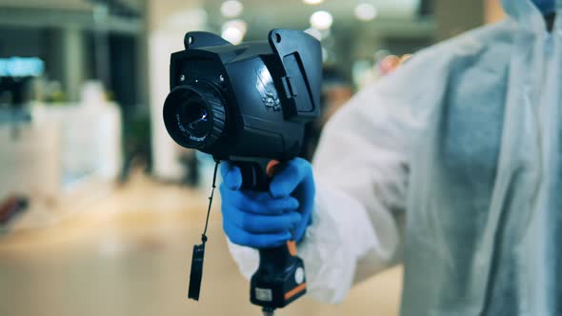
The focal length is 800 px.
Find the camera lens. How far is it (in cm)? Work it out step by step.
Location: (194, 116)
Endpoints: (180, 86), (208, 147)
Span in pixels = √((208 - 180)² + (147 - 86)²) = 67 px
True span ≈ 6.5 cm
Distance = focal length · true span / span in pixels = 800 · 6.5 / 67 = 77.6 cm
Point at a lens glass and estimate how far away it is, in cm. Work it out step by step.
Location: (193, 117)
Endpoints: (187, 93), (201, 140)
Span in pixels = √((201 - 187)² + (140 - 93)²) = 49 px
True span ≈ 4.8 cm
Distance = focal length · true span / span in pixels = 800 · 4.8 / 49 = 78.4 cm
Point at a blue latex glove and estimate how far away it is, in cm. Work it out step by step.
Location: (268, 206)
Endpoints: (223, 221), (314, 189)
Span in pixels = √((314 - 223)² + (221 - 189)²) = 96 px
True span ≈ 10.7 cm
Distance = focal length · true span / span in pixels = 800 · 10.7 / 96 = 89.2 cm
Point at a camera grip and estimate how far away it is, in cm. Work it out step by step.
Location: (276, 259)
Endpoints: (257, 162), (282, 306)
Span in pixels = √((282 - 257)² + (306 - 162)²) = 146 px
True span ≈ 16.6 cm
Distance = focal length · true span / span in pixels = 800 · 16.6 / 146 = 91.0 cm
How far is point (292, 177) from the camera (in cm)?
87.7
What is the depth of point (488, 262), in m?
1.03
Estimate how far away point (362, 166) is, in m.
1.16
